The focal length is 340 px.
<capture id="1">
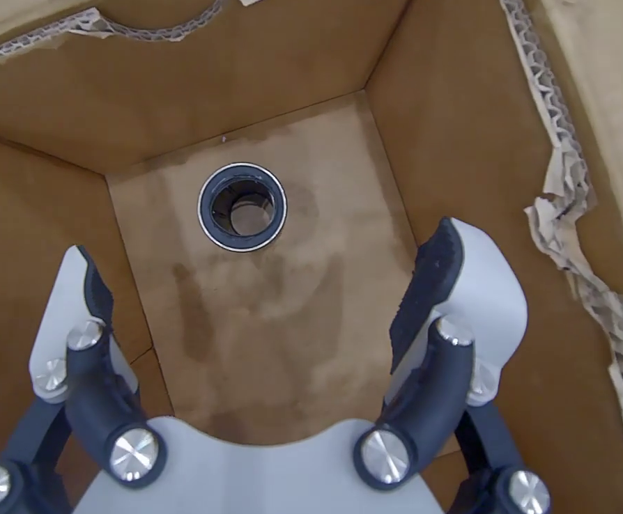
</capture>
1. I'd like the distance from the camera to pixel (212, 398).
256 millimeters.
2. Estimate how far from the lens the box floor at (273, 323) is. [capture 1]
I'd estimate 256 millimeters.
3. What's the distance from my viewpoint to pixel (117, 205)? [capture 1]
That's 240 millimeters.
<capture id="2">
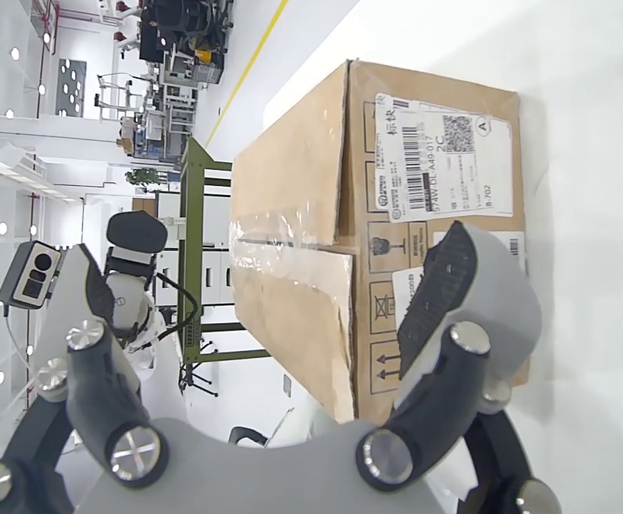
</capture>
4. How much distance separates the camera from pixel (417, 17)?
The depth is 352 millimeters.
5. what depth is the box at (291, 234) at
Its depth is about 287 millimeters.
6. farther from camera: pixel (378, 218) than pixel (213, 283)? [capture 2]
no
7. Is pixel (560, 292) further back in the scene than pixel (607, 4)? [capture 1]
yes
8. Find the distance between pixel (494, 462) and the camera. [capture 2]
The camera is 78 millimeters from pixel (494, 462).
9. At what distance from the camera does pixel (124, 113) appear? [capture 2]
It's about 5147 millimeters away.
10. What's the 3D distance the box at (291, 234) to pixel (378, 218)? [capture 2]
About 95 millimeters, straight-line.
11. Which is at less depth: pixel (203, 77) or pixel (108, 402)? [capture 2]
It's pixel (108, 402).
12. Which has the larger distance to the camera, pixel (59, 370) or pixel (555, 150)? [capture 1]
That's pixel (555, 150).
